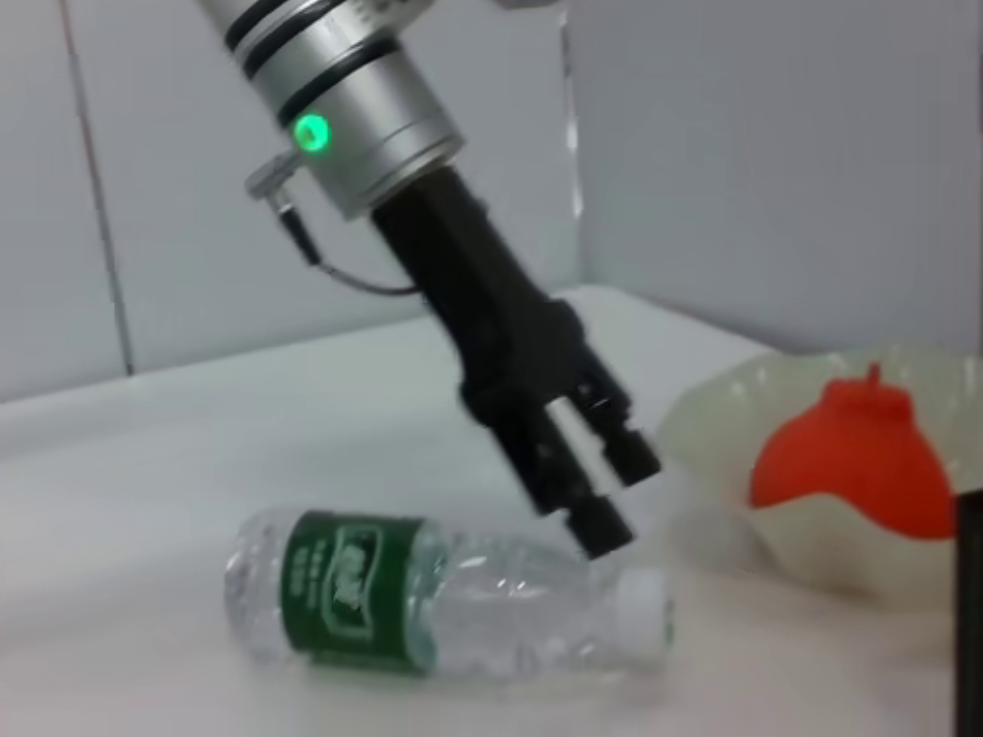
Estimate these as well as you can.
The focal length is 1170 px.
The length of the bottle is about 17.9 centimetres.
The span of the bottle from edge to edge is 5.7 centimetres.
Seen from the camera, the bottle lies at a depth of 45.6 centimetres.
